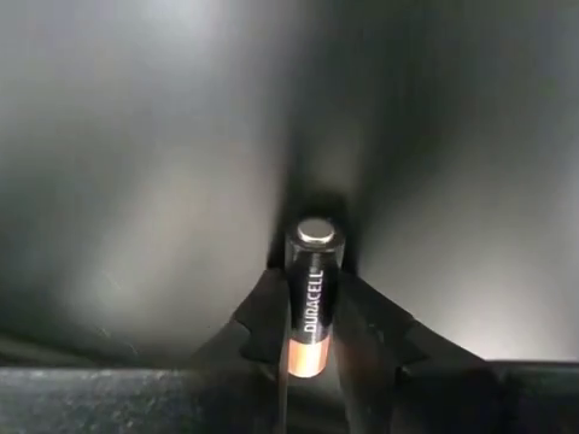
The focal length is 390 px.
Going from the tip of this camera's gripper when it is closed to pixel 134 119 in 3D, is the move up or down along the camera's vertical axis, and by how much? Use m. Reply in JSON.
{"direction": "up", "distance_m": 0.044}

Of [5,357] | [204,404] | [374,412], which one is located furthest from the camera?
[5,357]

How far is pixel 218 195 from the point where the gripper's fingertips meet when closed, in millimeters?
36

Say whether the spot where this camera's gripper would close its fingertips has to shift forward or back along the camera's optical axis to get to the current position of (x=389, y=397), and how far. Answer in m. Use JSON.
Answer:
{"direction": "back", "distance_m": 0.048}

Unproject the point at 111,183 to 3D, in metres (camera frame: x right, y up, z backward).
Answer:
(-0.047, 0.009, -0.102)

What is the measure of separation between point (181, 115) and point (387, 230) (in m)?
0.058

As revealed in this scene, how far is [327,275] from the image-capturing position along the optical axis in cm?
8.8

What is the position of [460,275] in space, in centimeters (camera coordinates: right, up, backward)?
(4.5, -1.6, -10.5)

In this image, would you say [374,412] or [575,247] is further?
[575,247]

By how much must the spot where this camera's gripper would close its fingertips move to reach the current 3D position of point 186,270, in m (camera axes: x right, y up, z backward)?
(-0.035, 0.004, -0.003)

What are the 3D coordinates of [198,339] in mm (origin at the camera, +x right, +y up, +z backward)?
(-30, -40, -127)

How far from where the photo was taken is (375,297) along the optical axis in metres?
0.085

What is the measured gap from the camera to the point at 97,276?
11.8cm

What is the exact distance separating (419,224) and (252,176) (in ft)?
0.142

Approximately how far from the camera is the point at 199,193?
10.1 cm

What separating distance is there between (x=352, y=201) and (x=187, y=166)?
0.042 metres

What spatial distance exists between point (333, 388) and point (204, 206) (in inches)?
2.87

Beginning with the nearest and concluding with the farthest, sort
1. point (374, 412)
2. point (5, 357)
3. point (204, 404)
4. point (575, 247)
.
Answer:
1. point (204, 404)
2. point (374, 412)
3. point (575, 247)
4. point (5, 357)

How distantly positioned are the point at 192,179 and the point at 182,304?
0.043m

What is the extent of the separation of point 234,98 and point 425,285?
7.0cm

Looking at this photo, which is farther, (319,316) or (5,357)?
(5,357)

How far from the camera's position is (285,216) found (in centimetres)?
10.1

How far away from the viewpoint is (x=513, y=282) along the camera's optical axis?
105 mm

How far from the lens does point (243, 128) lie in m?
0.091

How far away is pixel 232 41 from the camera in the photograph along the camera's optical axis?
0.082m

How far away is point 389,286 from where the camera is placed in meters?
0.109

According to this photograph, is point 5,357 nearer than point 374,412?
No
